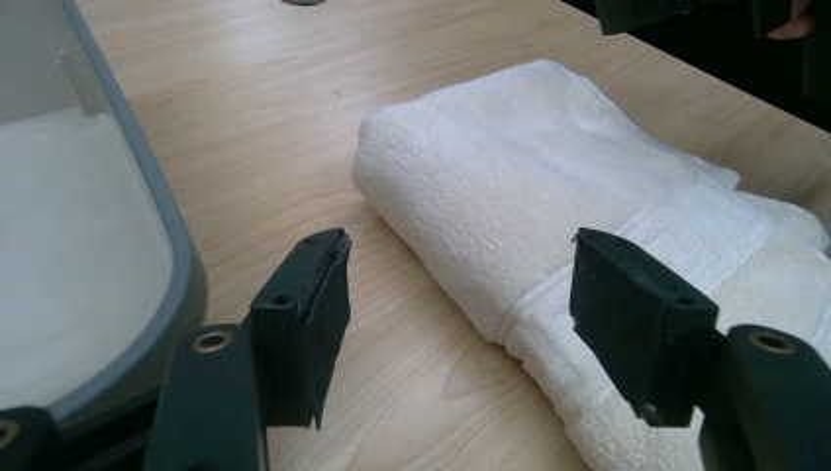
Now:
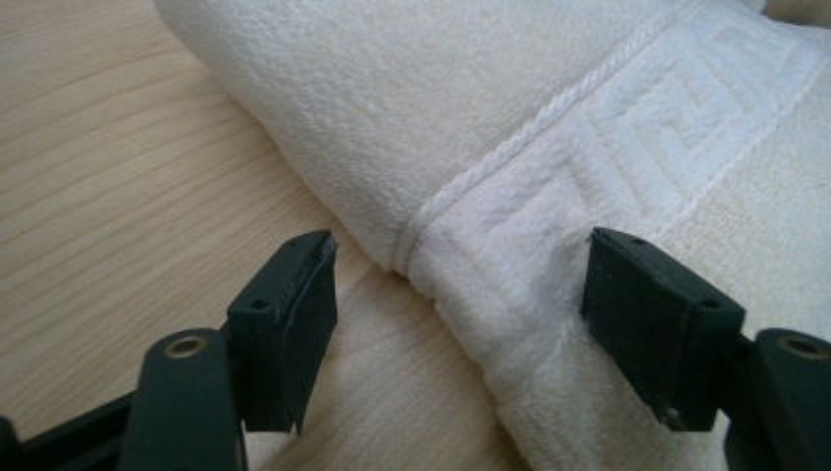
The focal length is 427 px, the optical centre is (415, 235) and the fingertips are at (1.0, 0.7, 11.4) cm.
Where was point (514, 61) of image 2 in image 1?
[570, 225]
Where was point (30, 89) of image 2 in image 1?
[260, 214]
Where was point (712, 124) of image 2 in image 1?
[694, 264]
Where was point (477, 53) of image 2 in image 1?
[549, 219]
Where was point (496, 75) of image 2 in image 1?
[560, 232]
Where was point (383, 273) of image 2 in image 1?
[484, 343]
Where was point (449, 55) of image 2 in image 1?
[534, 219]
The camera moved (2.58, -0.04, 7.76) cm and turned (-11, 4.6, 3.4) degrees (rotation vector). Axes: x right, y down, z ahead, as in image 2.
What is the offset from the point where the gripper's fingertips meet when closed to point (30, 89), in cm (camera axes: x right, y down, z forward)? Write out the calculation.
In image 1: (260, 214)
Lens distortion: small
Without the rotation = (260, 214) rotated by (11, -4.6, -3.4) degrees = (211, 139)
Disparity in x = 211 − 30 = 181 px
Pixels from centre = 211 − 415 = -204 px
Depth = (focal length × move right − pixels from centre × move ahead) ÷ disparity = (427 × 2.58 − (-204) × 7.76) ÷ 181 = (1101.66 − (-1583.04)) ÷ 181 = 2684.7 ÷ 181 = 14.8 cm
Right of the camera ≈ -13.5 cm
Down from the camera ≈ -5.1 cm
Offset = (right, down, depth) − fingertips = (-13.5, -5.1, 14.8) − (1.0, 0.7, 11.4) = (-14.5, -5.8, 3.4) cm
Is that point where the fingertips would close? no
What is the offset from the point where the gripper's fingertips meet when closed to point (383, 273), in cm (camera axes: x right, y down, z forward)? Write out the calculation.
In image 1: (484, 343)
Lens distortion: small
Without the rotation = (484, 343) rotated by (11, -4.6, -3.4) degrees = (451, 255)
Disparity in x = 451 − 383 = 68 px
Pixels from centre = 451 − 415 = 36 px
Depth = (focal length × move right − pixels from centre × move ahead) ÷ disparity = (427 × 2.58 − 36 × 7.76) ÷ 68 = (1101.66 − 279.36) ÷ 68 = 822.3 ÷ 68 = 12.1 cm
Right of the camera = (x − centre x) × depth ÷ focal length = (383 − 415) × 12.1 ÷ 427 = -0.9 cm
Down from the camera = (y − centre y) × depth ÷ focal length = (273 − 235) × 12.1 ÷ 427 = 1.1 cm
Offset = (right, down, depth) − fingertips = (-0.9, 1.1, 12.1) − (1.0, 0.7, 11.4) = (-1.9, 0.4, 0.7) cm
Is that point where the fingertips would close? maybe
